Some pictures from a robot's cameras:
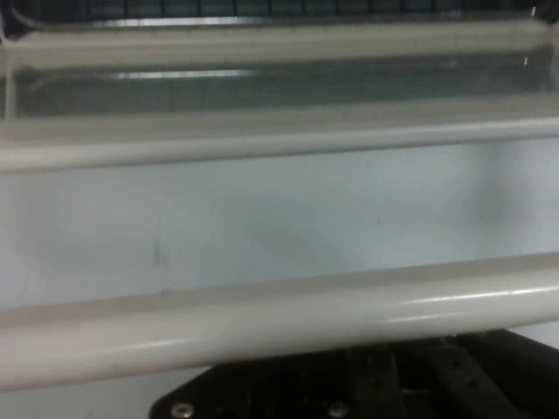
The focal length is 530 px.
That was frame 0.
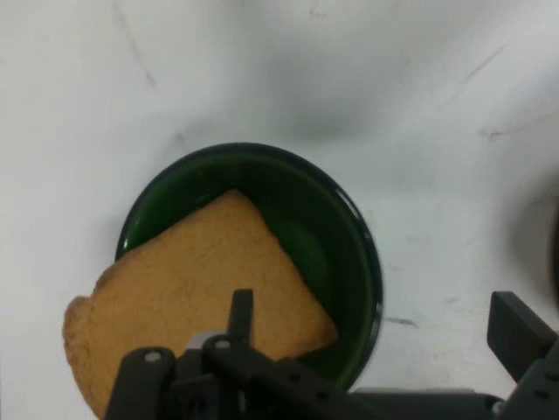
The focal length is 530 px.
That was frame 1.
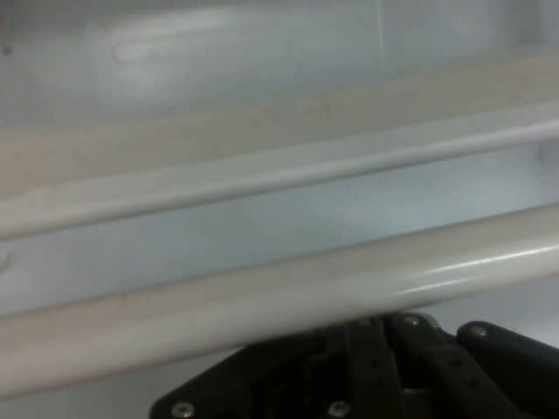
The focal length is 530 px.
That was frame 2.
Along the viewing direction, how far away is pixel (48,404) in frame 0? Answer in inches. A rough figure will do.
Approx. 11 inches
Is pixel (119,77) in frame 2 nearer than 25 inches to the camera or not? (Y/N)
Y
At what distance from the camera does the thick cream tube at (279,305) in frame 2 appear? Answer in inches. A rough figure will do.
Approx. 6 inches
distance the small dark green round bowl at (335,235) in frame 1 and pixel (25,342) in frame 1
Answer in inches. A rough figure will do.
Approx. 10 inches
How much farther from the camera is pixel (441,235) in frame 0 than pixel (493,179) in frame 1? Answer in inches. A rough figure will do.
2 inches
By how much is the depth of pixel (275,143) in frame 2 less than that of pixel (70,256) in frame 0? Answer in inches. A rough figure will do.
7 inches
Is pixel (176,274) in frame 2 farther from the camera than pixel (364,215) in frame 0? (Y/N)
N
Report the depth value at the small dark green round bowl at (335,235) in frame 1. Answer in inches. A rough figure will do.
Approx. 11 inches
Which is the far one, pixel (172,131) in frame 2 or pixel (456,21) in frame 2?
Pixel (456,21) in frame 2
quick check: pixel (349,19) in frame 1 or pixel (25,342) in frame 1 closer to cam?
Pixel (349,19) in frame 1
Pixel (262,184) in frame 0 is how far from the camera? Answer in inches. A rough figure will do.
Approx. 14 inches
